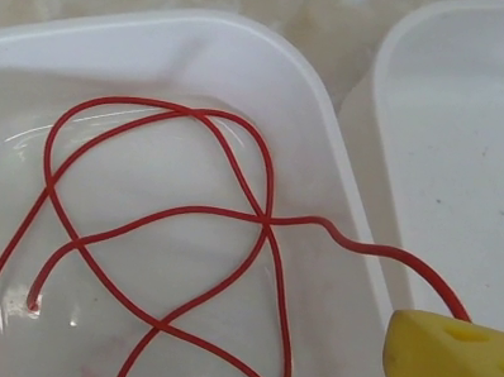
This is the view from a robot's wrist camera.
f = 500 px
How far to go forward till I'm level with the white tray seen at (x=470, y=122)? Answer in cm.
18.1 centimetres
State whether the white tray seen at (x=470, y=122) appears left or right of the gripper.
right
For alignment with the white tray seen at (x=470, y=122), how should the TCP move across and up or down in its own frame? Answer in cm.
right by 15.5 centimetres / down by 3.2 centimetres
